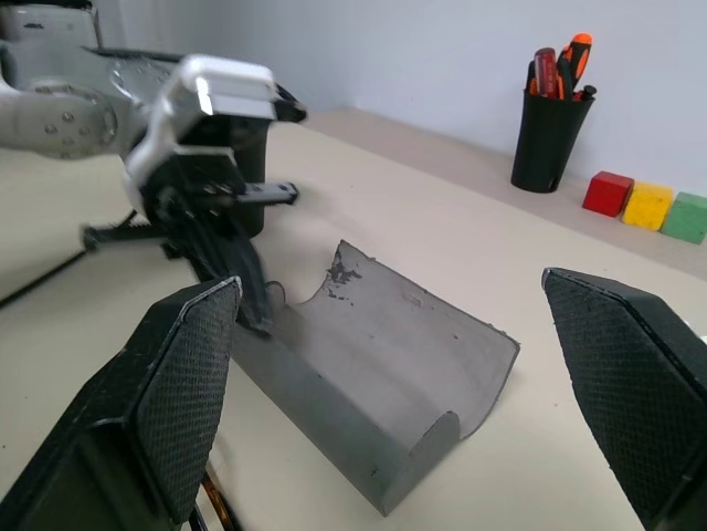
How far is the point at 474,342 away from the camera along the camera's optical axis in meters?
0.249

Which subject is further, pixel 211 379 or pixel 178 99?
pixel 178 99

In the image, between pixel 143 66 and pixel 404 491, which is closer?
pixel 404 491

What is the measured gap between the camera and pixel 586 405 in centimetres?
8.3

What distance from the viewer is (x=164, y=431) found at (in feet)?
0.208

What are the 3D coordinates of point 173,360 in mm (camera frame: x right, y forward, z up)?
(-27, 67, -14)

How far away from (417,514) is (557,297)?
0.481ft

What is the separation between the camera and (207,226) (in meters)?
0.234

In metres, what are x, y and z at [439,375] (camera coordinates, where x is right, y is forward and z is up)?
(0.054, 0.265, -0.066)

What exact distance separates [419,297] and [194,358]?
0.211 meters

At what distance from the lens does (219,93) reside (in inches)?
8.12

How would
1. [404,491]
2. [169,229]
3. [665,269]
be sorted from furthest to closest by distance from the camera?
[665,269] > [169,229] > [404,491]

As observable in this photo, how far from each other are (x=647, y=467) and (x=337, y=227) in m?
0.381

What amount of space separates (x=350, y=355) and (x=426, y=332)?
0.050m

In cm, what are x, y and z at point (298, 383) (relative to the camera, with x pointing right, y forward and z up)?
(-2.6, 22.5, -6.0)

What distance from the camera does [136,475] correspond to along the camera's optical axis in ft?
0.196

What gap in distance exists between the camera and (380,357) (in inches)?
10.93

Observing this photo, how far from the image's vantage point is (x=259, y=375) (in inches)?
9.70

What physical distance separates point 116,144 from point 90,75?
0.132ft

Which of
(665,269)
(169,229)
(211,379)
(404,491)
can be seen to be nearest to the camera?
(211,379)

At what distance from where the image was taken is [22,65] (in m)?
0.239

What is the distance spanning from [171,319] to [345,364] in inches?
8.13
